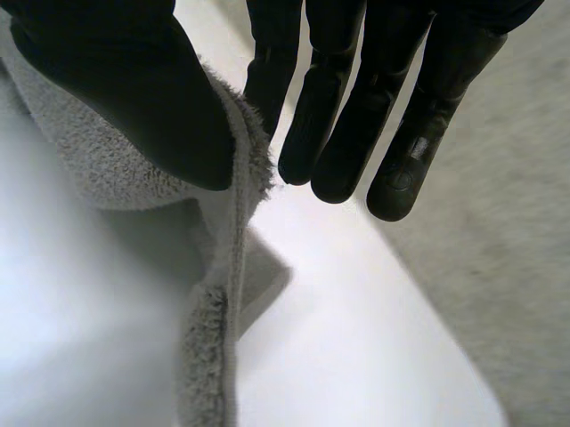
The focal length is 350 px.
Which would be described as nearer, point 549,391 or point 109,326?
point 109,326

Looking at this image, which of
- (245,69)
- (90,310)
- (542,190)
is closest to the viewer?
(90,310)

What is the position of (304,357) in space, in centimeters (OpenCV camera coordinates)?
(3.0, 19.6, 46.8)

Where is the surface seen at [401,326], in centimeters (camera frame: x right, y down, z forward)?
(20.5, 20.0, 59.9)

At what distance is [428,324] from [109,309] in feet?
1.786

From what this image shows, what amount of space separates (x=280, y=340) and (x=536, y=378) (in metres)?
0.479

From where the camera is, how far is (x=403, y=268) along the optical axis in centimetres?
70.2

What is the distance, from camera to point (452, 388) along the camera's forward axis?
598mm

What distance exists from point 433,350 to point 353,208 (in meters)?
0.297

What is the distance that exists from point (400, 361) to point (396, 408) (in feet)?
0.235

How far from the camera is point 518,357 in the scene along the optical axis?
2.000 ft

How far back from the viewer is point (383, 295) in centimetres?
60.9

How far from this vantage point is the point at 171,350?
1.276 ft

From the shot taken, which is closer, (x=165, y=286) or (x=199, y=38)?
(x=165, y=286)

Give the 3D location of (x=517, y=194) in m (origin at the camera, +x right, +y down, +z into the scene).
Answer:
(0.394, -0.027, 0.583)

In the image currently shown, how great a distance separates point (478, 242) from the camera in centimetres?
62.6

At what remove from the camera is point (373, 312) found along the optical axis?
1.883ft

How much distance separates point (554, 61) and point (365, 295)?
466 millimetres

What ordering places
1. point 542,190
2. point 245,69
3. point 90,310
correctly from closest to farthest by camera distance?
point 90,310
point 542,190
point 245,69

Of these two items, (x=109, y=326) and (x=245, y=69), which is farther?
(x=245, y=69)

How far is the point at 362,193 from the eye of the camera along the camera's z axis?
2.450 ft

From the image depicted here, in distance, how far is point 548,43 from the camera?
53.6 cm

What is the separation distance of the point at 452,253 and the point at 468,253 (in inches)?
1.07
